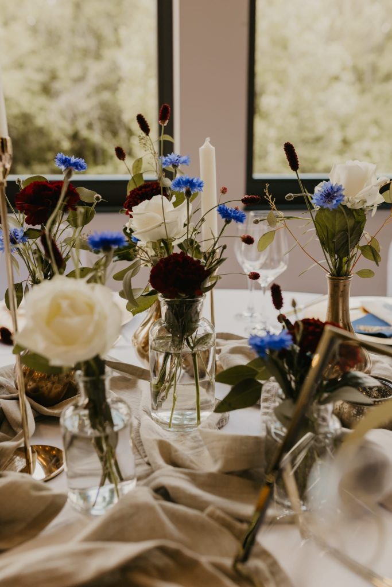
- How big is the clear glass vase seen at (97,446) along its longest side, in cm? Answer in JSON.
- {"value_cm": 12}
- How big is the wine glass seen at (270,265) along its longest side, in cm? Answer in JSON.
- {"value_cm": 19}
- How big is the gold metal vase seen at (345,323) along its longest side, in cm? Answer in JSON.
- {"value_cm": 11}
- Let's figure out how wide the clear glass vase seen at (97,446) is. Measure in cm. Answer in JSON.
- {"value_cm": 6}
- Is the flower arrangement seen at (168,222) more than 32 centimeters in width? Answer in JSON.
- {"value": false}
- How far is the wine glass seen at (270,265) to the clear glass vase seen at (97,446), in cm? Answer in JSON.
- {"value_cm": 63}
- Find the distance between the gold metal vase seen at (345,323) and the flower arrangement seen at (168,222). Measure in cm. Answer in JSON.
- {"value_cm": 25}
